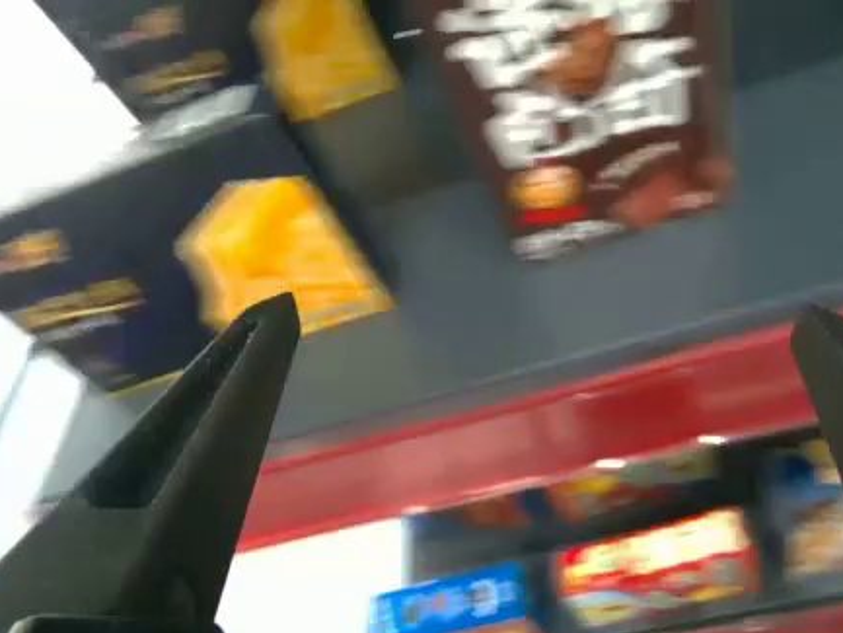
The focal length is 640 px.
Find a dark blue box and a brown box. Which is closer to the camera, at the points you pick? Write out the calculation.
Dark blue box: at (164, 263), depth: about 26.7 cm
Brown box: at (581, 117), depth: about 22.7 cm
Depths: 22.7 < 26.7
Closer to the camera: brown box
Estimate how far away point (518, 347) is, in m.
0.262
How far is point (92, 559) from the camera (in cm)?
7.2
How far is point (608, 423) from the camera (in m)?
0.250
